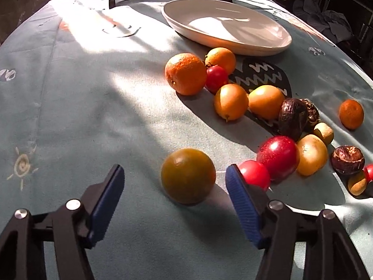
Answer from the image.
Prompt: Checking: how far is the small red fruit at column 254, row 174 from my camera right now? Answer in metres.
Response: 0.13 metres

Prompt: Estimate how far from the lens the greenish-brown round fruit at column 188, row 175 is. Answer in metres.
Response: 0.12 metres

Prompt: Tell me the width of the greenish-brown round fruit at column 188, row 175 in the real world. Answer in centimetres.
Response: 4 centimetres

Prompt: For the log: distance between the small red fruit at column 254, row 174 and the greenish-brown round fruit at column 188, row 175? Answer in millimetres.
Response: 52 millimetres

